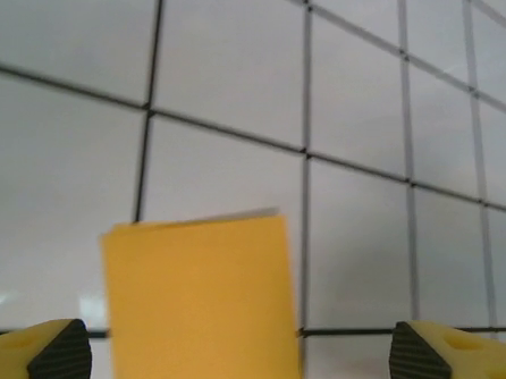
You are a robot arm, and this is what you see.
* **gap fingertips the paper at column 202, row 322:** 0.120m
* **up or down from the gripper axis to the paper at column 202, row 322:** down
